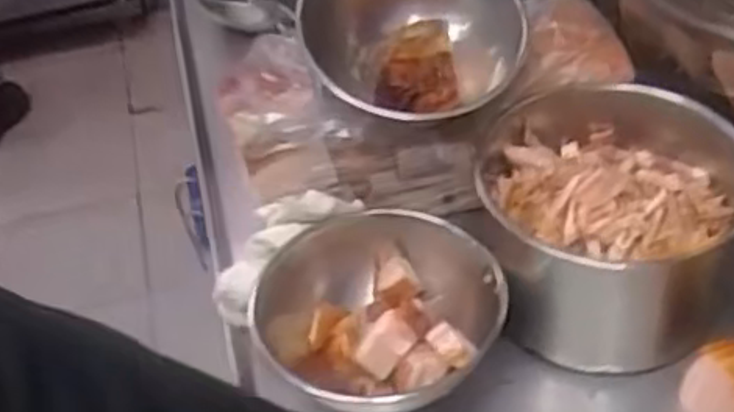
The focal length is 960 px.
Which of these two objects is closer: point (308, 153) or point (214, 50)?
point (308, 153)

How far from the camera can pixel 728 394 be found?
0.585 m

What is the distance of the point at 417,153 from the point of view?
0.738 m

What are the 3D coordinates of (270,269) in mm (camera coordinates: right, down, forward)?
(-68, 46, 708)

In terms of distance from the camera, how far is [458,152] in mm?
727

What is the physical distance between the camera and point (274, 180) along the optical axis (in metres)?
0.774

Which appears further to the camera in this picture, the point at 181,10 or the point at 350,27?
the point at 181,10

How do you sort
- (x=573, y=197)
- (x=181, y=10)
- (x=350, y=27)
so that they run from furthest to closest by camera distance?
(x=181, y=10) → (x=350, y=27) → (x=573, y=197)

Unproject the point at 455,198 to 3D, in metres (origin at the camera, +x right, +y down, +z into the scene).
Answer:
(0.072, -0.006, 0.783)

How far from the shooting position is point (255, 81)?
72.7cm

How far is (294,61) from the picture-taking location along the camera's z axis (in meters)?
0.726

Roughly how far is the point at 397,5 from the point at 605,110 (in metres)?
0.183

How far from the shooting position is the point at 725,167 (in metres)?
0.724

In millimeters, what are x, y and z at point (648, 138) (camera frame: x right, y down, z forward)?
(226, -55, 752)

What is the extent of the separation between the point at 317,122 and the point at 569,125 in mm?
205

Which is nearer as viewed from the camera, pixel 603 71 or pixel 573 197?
pixel 573 197

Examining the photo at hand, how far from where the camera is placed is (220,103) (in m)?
0.746

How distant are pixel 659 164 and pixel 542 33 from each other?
14.4cm

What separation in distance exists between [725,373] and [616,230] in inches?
4.86

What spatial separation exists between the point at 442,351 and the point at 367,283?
76 millimetres

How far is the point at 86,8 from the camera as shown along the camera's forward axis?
9.301 ft

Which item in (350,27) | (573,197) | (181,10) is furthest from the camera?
(181,10)

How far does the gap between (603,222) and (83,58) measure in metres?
2.193
